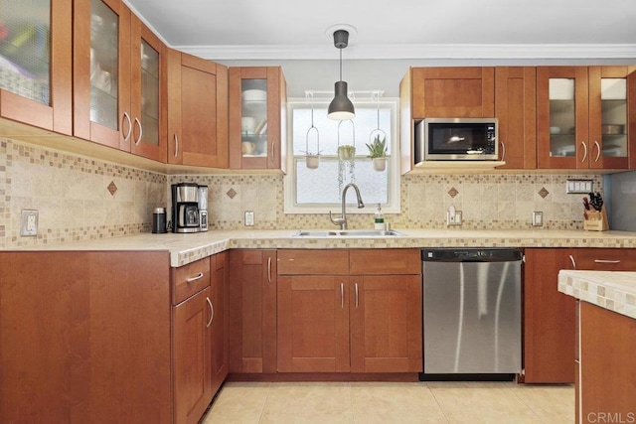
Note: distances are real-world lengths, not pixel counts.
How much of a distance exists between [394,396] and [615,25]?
2.99m

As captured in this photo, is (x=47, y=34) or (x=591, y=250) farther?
(x=591, y=250)

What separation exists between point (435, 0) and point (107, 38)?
189cm

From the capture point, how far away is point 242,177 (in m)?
2.92

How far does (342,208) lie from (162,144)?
136 centimetres

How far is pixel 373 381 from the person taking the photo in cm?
227

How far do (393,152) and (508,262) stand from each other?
1231mm

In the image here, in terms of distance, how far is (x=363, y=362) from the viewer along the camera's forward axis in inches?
86.6

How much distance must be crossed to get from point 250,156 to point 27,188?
1.29 meters

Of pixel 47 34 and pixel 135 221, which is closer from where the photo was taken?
pixel 47 34

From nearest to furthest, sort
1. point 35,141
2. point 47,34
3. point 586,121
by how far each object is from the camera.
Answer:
point 47,34 < point 35,141 < point 586,121

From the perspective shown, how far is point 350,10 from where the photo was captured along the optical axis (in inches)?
93.7

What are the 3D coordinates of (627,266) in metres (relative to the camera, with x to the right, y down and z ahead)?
(1.84, 0.32, 2.15)

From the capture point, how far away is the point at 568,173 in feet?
9.37

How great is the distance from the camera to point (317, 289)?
220 cm

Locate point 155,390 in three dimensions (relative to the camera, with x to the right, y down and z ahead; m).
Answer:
(-0.67, 0.74, 1.50)

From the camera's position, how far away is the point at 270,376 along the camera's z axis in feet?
7.47

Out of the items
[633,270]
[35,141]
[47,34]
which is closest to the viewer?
[47,34]

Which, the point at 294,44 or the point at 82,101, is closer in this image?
the point at 82,101

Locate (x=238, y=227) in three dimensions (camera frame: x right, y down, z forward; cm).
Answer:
(-64, 13, 290)

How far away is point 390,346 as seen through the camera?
2199 millimetres

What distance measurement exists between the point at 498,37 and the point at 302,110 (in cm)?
161

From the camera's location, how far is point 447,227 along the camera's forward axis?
114 inches
